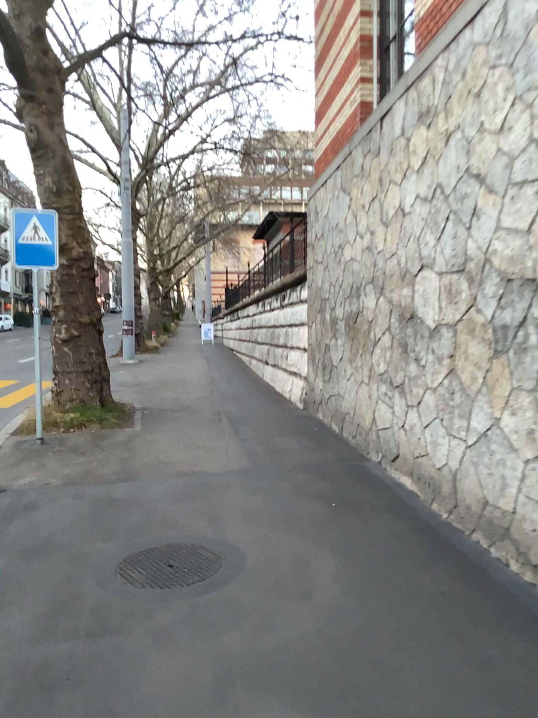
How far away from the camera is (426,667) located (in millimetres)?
2615

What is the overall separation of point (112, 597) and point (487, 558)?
2.28 meters

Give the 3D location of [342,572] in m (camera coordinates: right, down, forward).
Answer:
(0.45, 1.34, 3.60)

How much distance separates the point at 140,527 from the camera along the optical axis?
4414 mm

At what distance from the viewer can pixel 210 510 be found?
477 centimetres

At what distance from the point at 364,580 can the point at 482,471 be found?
1.16 m

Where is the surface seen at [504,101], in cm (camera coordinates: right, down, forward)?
(144, -152, 360)

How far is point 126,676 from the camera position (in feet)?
8.61

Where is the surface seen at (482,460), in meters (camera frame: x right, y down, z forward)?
(1.45, 0.74, 4.00)

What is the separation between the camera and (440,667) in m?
2.61

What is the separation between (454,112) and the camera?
4355 mm

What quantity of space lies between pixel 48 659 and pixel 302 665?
1192mm

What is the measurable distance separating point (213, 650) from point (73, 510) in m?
2.38

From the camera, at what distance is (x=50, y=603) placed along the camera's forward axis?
331cm

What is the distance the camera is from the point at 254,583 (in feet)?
11.4

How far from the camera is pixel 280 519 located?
14.9 feet
